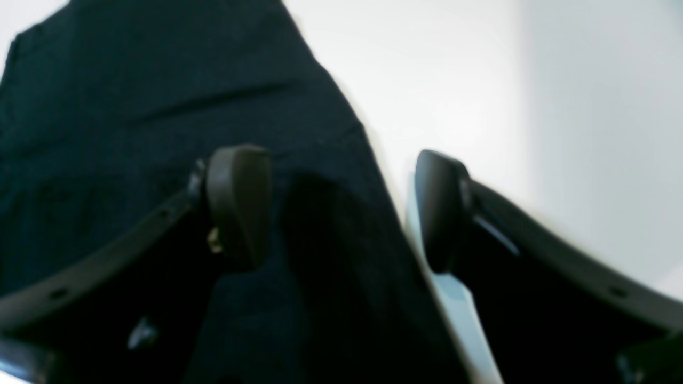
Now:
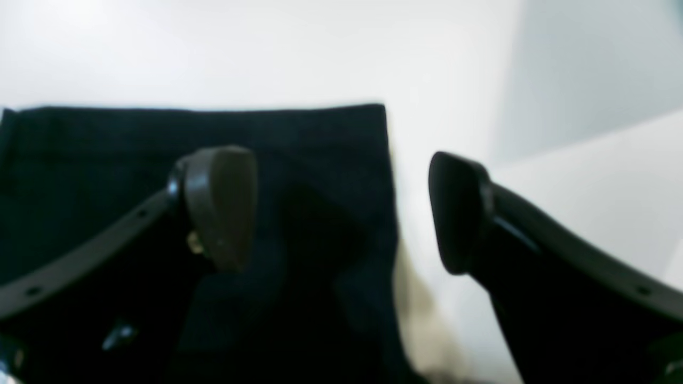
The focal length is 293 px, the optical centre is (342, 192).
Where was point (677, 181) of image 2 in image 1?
out of view
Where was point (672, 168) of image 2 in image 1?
out of view
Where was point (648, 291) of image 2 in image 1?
on the gripper
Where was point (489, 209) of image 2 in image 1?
on the gripper
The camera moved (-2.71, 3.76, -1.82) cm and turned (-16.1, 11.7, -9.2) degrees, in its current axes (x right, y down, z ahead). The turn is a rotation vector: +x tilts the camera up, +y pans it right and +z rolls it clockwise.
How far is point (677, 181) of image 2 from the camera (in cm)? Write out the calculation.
In image 1: out of view, so can't triangulate
Depth by eye ≈ 14.7 cm
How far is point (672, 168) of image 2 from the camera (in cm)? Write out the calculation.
In image 1: out of view, so can't triangulate
Depth by eye ≈ 14.7 cm
